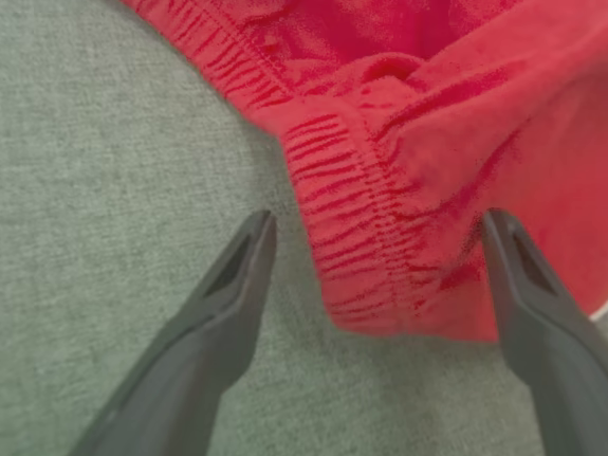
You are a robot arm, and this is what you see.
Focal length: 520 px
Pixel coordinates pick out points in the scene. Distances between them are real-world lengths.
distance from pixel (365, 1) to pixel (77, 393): 0.110 m
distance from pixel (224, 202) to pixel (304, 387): 0.047 m
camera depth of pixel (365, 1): 0.131 m
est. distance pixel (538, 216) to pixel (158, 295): 0.085 m
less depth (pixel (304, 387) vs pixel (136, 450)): Pixel (136, 450)
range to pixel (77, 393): 0.104 m
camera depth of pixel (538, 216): 0.114 m
